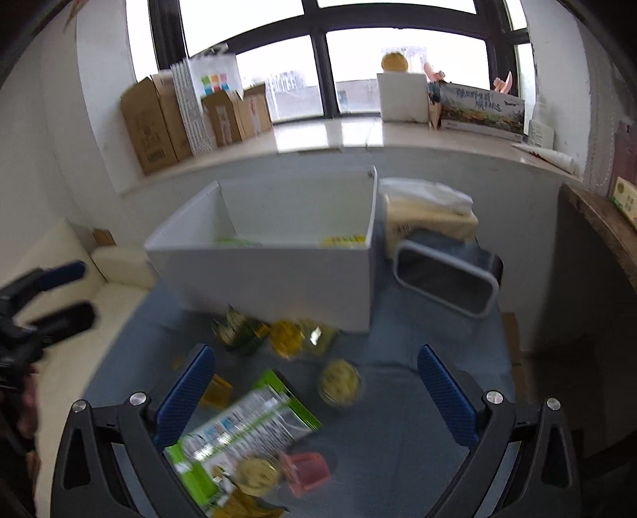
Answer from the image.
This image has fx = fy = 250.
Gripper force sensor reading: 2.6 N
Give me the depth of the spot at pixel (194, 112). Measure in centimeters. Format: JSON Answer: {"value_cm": 65.5}
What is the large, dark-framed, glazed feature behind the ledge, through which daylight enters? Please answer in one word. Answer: Window
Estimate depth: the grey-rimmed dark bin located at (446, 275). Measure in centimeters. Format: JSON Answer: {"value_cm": 24.9}
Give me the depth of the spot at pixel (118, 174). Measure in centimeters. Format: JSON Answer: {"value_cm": 65.7}
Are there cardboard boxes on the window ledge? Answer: Yes, there are cardboard boxes on the window ledge.
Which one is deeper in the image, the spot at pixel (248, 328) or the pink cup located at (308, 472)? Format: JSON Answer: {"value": "spot at pixel (248, 328)"}
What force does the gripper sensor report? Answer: 2.6 N
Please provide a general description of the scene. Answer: A table covered with a blue-grey cloth stands before a curved window ledge and holds an open white box, a dark container with a grey rim, and several small packaged items. Cardboard boxes and other objects rest on the ledge, and daylight enters through the window. The dark jaws of a gripper with blue pads extend into view from the bottom of the image.
